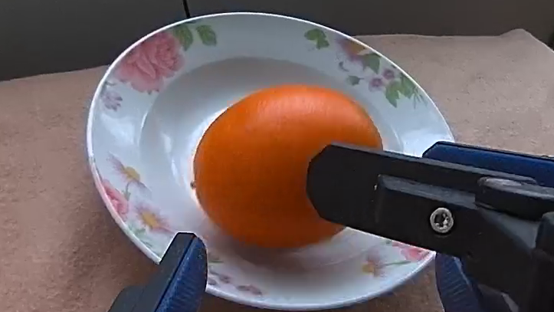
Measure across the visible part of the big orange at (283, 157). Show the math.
Real span ≈ 6.2 cm
Edges: (242, 241), (319, 87)
Span in pixels = √((319 - 242)² + (241 - 87)²) = 172 px
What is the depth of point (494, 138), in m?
0.308
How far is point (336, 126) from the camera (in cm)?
15.8
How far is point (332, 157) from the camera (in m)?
0.108
